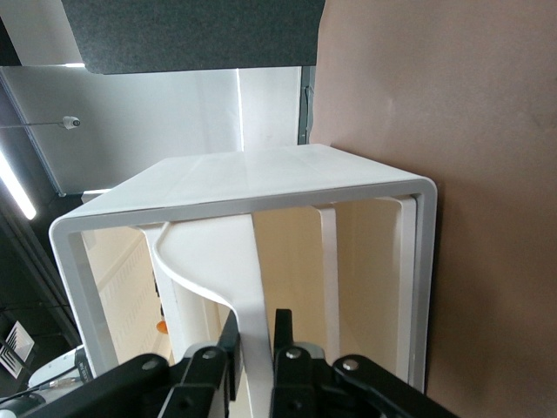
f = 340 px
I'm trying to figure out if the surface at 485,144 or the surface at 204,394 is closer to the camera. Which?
surface at 204,394

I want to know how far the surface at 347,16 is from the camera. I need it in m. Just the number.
0.449

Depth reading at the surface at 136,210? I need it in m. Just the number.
0.249

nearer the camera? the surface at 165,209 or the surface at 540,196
surface at 540,196

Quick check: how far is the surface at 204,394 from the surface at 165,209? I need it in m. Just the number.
0.178

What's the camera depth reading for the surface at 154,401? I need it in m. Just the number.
0.106

